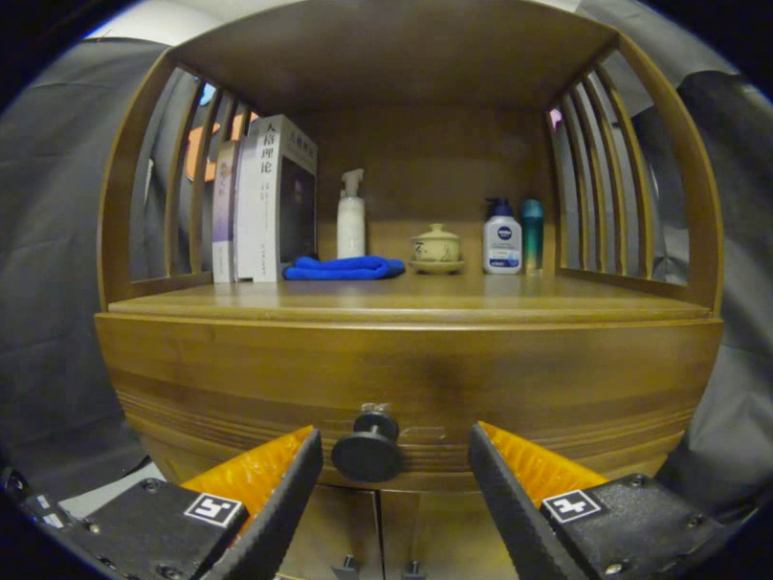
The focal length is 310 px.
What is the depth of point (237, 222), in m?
0.361
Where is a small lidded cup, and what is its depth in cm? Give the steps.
Location: (436, 247)
Endpoints: (412, 249), (460, 249)
Apparent size = 460 - 412 = 48 px
Actual size ≈ 7.0 cm
Distance = focal length · actual size / apparent size = 310 · 7.0 / 48 = 45.2 cm
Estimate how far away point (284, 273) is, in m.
0.384
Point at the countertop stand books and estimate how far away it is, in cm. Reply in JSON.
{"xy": [268, 199], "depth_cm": 34.6}
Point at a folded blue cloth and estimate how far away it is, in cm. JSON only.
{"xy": [344, 268], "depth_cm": 37.9}
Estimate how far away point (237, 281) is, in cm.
38.0
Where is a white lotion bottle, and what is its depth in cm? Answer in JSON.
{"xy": [502, 237], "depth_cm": 46.0}
